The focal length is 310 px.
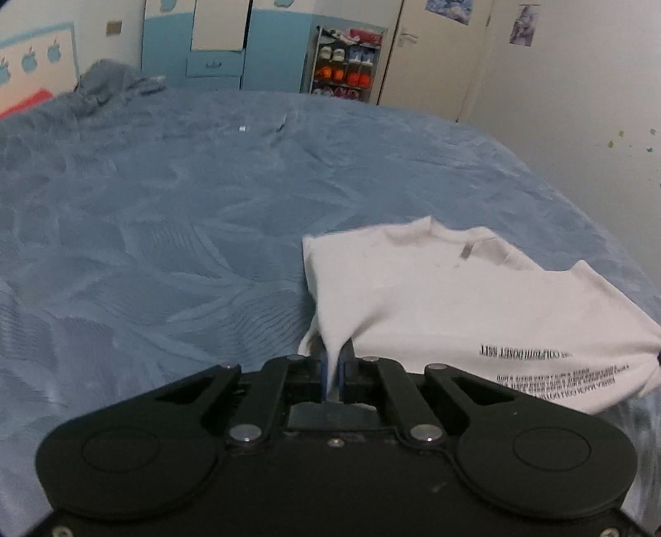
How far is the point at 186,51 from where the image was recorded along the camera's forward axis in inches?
57.28

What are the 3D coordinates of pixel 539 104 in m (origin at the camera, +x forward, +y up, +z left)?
(1.555, 1.129, -1.361)

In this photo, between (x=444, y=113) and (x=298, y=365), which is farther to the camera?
(x=444, y=113)

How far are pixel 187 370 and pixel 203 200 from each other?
1.008ft

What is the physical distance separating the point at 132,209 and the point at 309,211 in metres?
0.302

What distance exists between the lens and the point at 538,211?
64.9 centimetres

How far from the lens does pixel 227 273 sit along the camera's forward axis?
36.5 cm

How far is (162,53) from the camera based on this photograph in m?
1.421

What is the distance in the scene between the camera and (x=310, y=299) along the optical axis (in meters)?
0.358

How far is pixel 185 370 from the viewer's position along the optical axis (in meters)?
0.259

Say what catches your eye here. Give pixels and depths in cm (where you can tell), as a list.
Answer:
- small white t-shirt (446, 302)
- rumpled blue-grey pillow (112, 81): 69.7 cm
- blue bedspread (165, 231): 39.9 cm
- shoe rack (345, 68): 197.7 cm
- wall (578, 83)

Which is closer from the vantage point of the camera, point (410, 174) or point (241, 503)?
point (241, 503)

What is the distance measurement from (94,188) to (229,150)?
12.21 inches

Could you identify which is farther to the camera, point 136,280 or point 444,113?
point 444,113

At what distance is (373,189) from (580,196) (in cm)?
153.3

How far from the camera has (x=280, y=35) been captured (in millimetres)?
1496

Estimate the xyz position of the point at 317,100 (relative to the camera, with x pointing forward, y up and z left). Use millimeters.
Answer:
(1045, 641, 86)

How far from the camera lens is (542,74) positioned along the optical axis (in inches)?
57.63
